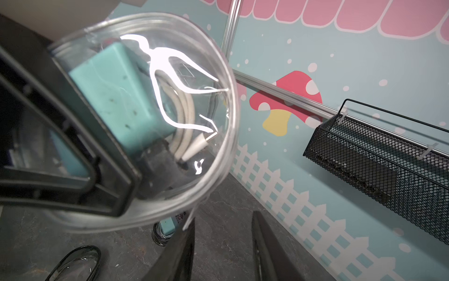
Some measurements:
Aiming the tool tip at the teal cube charger at (111, 78) without moving forward requires 4 cm to the left and 8 cm up.
